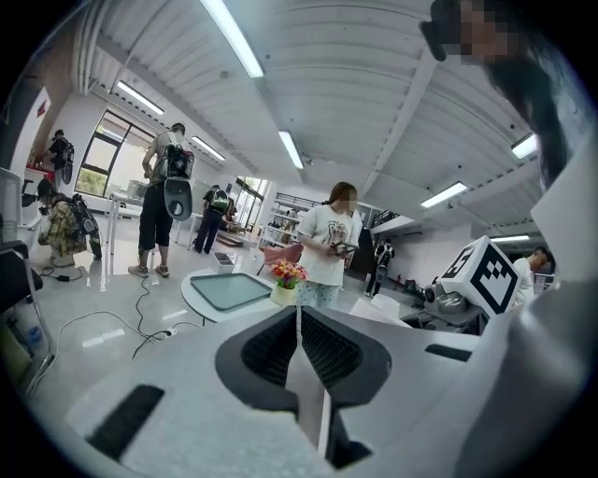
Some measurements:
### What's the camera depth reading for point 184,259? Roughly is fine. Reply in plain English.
About 2.1 m.

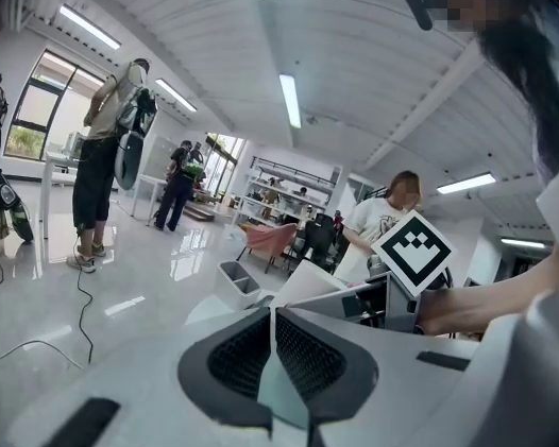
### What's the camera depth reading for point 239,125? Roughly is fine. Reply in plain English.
About 4.0 m.

